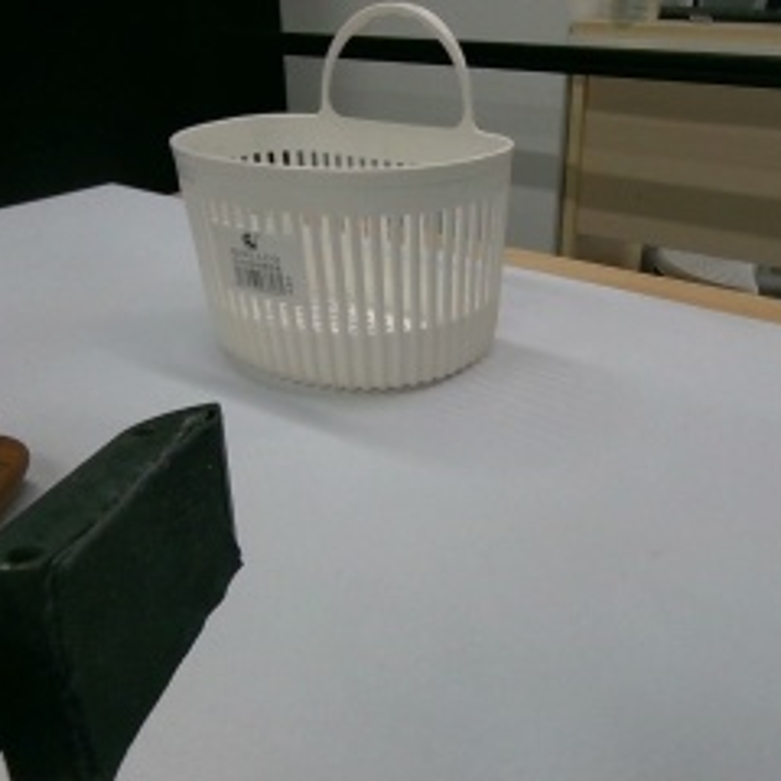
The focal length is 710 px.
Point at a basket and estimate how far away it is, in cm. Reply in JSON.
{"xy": [346, 206], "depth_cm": 27.2}
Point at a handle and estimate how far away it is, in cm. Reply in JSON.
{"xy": [466, 115], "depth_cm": 33.8}
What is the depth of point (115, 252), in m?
0.489
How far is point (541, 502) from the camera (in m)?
0.253
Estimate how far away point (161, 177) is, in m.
1.584
